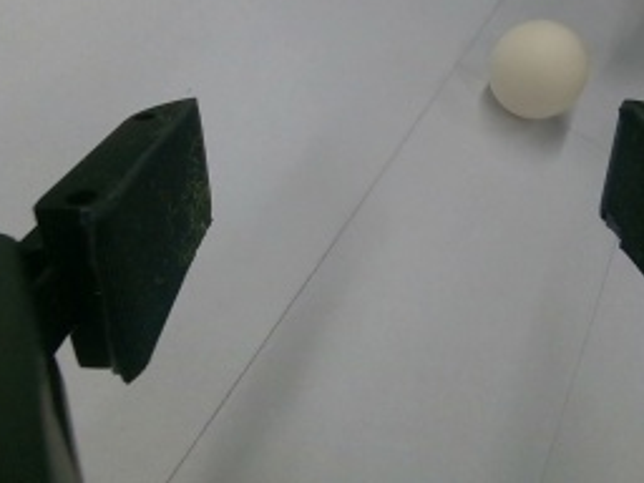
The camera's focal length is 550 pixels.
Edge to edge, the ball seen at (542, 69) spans 3.8 cm.
